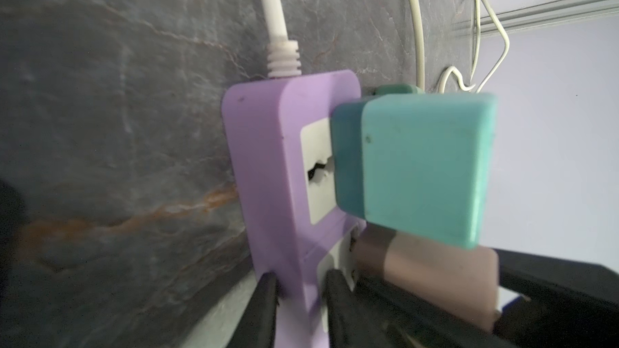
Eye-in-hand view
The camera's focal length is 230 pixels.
Q: To tow the purple power strip farther from the tan plug seen at <435, 272>, which way should the robot drag it, right or left?
A: left
Q: Cropping away the lower part of the picture bit by bit, which of the tan plug seen at <435, 272> or the purple power strip is the last to remain?
A: the purple power strip
Q: If the photo were mistakenly rotated 180 degrees and then flipped left-to-right, which side of centre would the tan plug seen at <435, 272> be on, right or left?
A: right
Q: If the purple power strip is handed over to where the teal two-port USB plug seen at <421, 165> sits, which way does it travel in the image, right or left?
A: right
